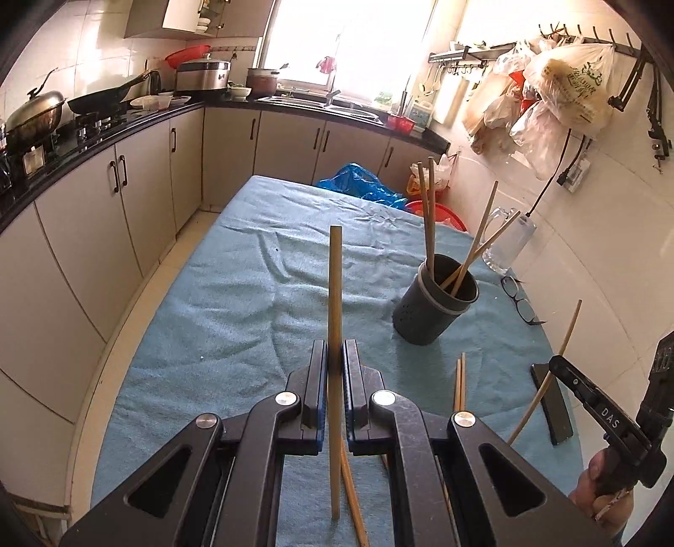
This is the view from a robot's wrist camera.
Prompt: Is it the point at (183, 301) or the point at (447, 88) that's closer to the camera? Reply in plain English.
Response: Measured from the camera, the closer of the point at (183, 301) and the point at (447, 88) is the point at (183, 301).

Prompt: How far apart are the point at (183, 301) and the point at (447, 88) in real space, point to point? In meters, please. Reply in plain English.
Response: distance from the point at (183, 301) to the point at (447, 88) is roughly 1.82 m

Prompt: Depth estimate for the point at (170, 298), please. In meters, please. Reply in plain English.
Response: The distance from the camera to the point at (170, 298) is 0.27 m.

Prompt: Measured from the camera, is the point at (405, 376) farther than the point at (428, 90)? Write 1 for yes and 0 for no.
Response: 0

